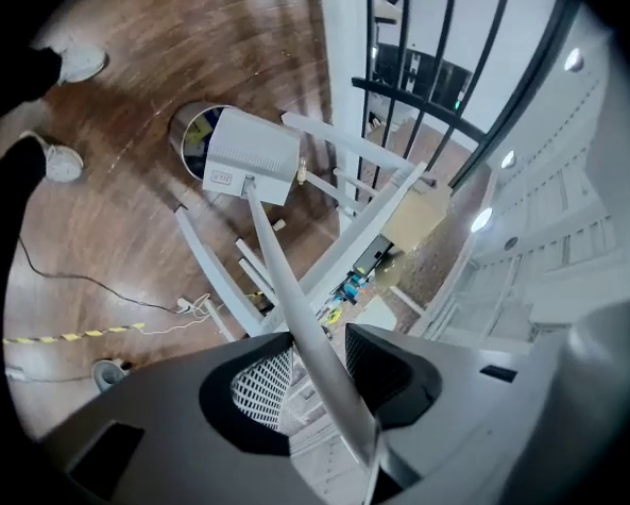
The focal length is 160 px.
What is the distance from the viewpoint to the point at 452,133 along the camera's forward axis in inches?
20.62

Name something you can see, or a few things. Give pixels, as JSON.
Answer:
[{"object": "thin white handle", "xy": [273, 257]}]

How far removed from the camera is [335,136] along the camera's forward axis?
22.85 inches

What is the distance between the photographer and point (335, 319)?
148.3cm

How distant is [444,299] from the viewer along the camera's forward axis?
8.914 feet

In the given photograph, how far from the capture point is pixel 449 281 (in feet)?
9.371

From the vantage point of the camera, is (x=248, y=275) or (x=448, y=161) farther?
(x=448, y=161)

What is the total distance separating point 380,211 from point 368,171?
4138mm

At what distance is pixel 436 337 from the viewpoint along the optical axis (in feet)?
7.477

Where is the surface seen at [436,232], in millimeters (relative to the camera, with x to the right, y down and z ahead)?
(2879, -464, 3233)

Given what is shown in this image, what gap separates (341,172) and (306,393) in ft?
13.299

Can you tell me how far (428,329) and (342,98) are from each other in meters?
3.880

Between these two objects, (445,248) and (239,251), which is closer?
(239,251)

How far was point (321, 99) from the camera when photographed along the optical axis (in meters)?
0.746

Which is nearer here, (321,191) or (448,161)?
(321,191)

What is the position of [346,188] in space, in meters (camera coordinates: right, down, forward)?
(0.345, -0.698, 1.653)

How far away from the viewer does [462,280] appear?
9.471ft

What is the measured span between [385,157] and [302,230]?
4.324 ft
